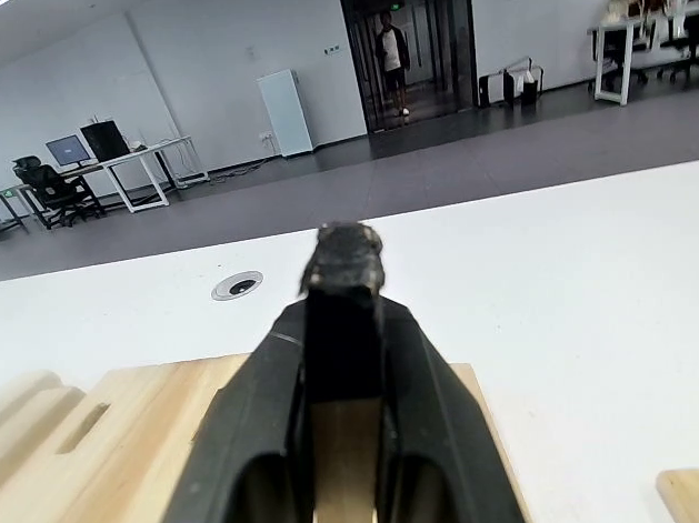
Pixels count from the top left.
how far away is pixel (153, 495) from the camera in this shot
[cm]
~14.6 centimetres
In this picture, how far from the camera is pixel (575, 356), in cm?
~19.2 centimetres
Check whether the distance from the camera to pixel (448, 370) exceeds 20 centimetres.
No
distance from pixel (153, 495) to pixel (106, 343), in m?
~0.239 metres
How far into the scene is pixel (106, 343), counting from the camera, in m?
~0.329 metres
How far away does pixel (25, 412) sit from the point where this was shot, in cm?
~22.6 centimetres
